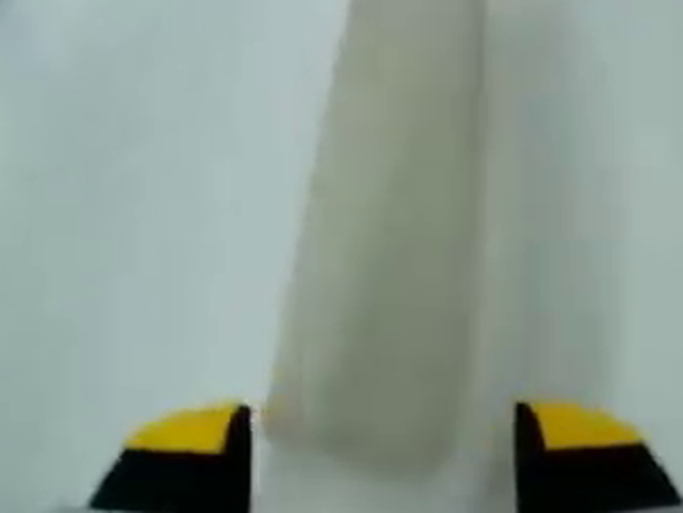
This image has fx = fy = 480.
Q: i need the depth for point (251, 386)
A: 170 millimeters or so.
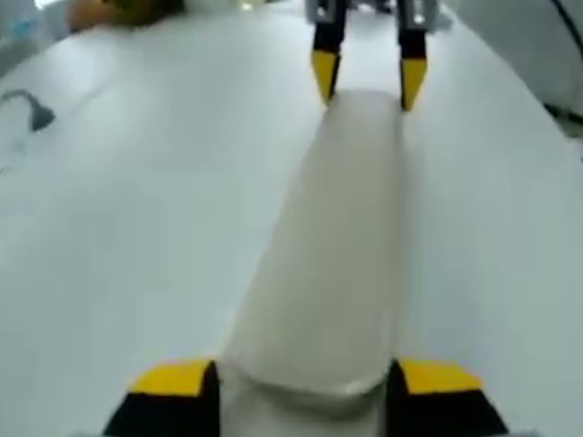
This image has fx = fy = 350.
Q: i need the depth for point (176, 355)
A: 139 millimeters or so.
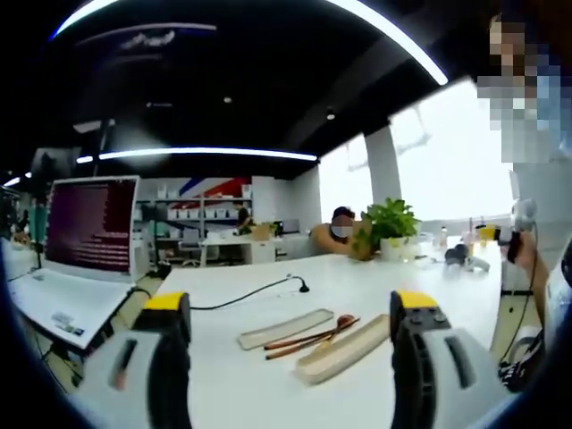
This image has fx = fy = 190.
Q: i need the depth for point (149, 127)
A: 2329 millimeters or so.
